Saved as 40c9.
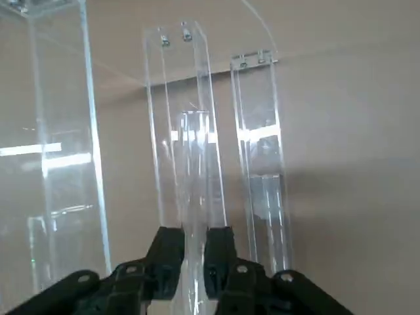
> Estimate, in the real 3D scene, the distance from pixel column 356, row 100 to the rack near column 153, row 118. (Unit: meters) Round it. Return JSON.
{"answer_m": 0.23}
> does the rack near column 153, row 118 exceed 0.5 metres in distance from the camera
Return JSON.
{"answer": false}
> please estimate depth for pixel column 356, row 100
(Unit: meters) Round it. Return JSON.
{"answer_m": 0.26}
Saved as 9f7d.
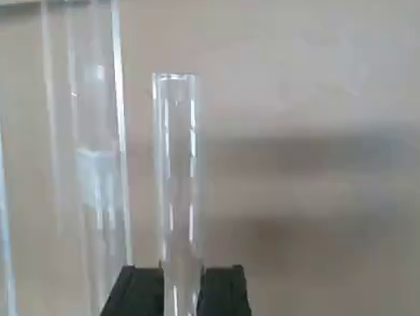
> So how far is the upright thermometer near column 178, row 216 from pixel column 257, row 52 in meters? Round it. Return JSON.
{"answer_m": 0.14}
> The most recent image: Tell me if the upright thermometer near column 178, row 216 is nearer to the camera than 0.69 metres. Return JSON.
{"answer": true}
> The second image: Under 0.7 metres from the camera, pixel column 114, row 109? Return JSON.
{"answer": true}
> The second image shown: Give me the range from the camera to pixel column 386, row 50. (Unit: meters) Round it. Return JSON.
{"answer_m": 0.29}
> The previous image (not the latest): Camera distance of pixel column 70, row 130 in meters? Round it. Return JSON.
{"answer_m": 0.35}
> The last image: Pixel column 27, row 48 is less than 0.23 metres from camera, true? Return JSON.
{"answer": false}
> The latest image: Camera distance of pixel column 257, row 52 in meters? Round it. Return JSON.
{"answer_m": 0.31}
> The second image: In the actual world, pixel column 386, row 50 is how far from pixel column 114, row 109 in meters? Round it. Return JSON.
{"answer_m": 0.21}
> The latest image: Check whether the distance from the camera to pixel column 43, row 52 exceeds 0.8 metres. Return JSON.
{"answer": false}
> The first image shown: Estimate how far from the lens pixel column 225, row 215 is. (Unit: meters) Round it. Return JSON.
{"answer_m": 0.29}
